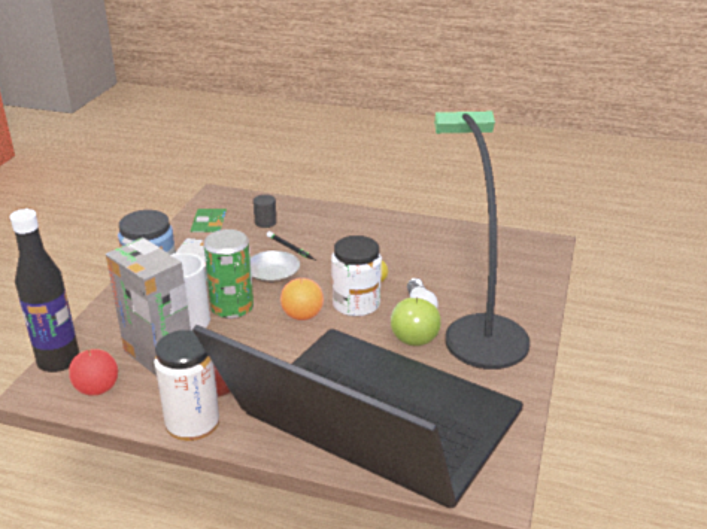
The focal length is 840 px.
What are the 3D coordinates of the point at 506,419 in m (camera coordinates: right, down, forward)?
(0.194, 0.197, 1.063)

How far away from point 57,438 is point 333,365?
3.627ft

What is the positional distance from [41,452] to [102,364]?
99.3cm

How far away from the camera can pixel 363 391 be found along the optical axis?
1.106 m

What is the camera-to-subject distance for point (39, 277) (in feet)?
3.548

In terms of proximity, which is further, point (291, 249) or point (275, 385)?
point (291, 249)

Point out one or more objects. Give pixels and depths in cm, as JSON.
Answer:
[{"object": "bottle", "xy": [42, 298], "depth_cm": 109.2}, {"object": "card", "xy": [208, 219], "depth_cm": 151.9}, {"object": "can", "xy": [228, 273], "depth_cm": 121.6}, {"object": "jar", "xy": [357, 276], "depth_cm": 122.5}]

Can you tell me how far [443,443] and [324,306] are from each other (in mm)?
346

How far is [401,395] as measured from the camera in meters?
1.100

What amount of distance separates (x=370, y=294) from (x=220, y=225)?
15.01 inches

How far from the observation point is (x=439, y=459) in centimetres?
85.2

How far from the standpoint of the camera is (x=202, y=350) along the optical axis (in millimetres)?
988

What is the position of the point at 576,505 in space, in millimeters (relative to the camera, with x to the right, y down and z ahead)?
(484, 524, 1816)

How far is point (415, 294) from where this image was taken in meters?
1.250

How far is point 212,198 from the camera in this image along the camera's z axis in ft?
5.212

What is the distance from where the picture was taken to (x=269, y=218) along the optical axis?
4.875ft
